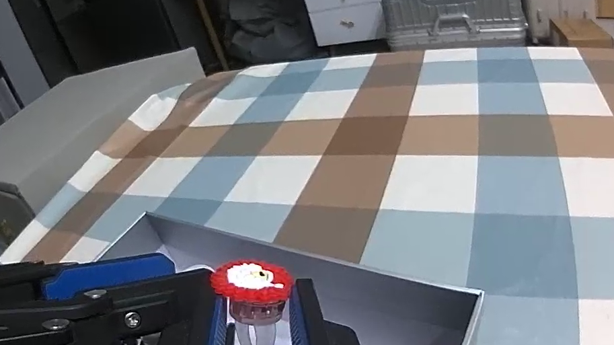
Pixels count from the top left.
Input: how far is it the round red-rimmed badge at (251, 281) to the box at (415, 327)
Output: about 8.1 centimeters
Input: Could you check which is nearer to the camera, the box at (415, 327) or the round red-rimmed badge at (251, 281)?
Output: the round red-rimmed badge
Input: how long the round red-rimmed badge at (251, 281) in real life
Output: about 2.3 centimeters
